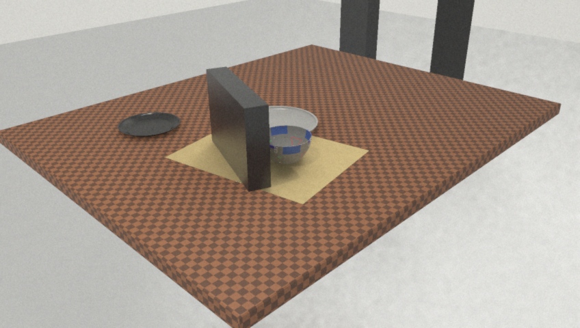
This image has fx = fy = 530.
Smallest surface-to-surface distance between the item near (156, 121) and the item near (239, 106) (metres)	0.10
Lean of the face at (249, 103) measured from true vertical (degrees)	89
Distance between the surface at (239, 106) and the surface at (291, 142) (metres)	0.22
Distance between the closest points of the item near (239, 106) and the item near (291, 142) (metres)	0.02
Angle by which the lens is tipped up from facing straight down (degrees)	63
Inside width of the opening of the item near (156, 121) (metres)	0.13
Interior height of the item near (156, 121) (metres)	0.01
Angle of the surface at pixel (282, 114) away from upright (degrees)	88
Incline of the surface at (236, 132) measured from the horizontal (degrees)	90
